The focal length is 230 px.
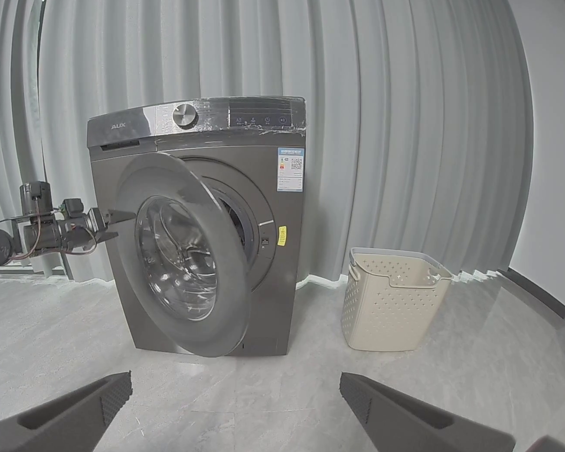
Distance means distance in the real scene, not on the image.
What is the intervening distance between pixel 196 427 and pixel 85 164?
4.386 feet

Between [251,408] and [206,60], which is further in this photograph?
[206,60]

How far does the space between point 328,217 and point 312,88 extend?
66.9 cm

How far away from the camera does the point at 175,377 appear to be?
599mm

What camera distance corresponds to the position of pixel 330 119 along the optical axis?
1148 millimetres

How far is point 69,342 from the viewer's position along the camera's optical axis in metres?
0.609

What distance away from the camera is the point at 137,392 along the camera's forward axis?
49.9 cm

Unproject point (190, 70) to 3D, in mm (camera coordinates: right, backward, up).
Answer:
(-396, -932, 766)

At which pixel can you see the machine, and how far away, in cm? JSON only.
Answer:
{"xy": [282, 215], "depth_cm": 61.2}

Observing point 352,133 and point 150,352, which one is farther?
point 352,133

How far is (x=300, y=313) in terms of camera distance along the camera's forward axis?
105.0 cm

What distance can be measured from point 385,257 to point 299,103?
73.0 centimetres

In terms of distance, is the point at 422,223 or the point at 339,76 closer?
the point at 339,76

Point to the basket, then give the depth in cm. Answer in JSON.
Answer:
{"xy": [390, 303], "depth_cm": 75.9}

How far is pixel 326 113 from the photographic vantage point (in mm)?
1142

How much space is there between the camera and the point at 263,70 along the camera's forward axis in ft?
3.171

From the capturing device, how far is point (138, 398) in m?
0.481

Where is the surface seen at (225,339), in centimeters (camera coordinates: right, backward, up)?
(-11.0, -41.0, -23.0)

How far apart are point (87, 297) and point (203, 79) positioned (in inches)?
53.33
